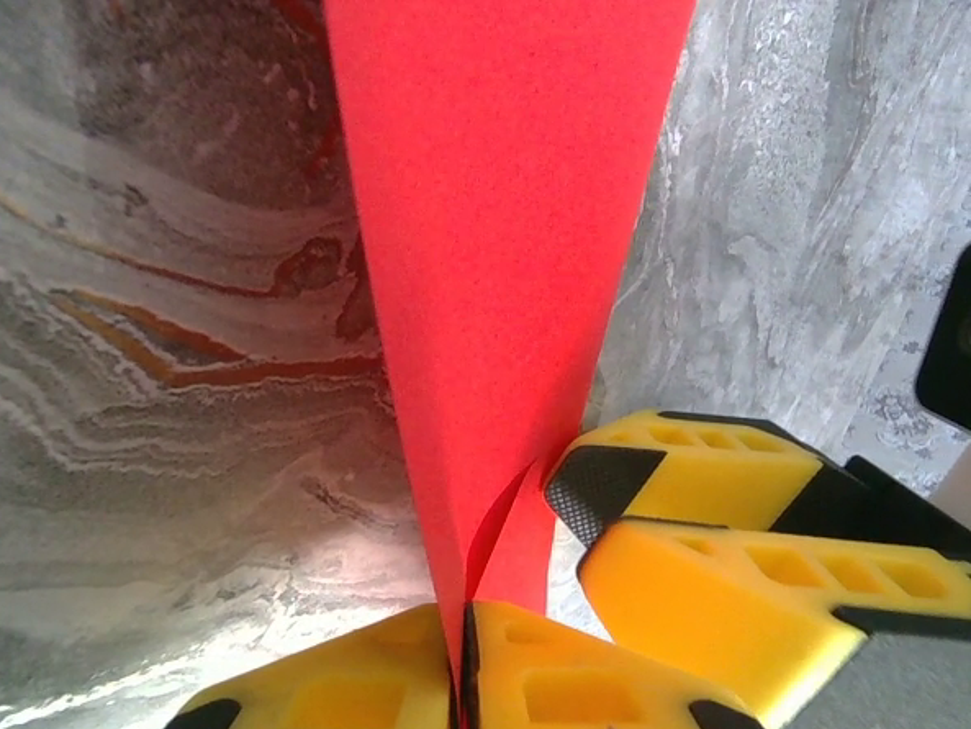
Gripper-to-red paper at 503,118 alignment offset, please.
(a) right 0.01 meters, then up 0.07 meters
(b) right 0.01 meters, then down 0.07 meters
a
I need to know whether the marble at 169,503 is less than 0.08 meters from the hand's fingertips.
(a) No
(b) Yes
b
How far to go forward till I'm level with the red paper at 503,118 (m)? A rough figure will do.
0.03 meters
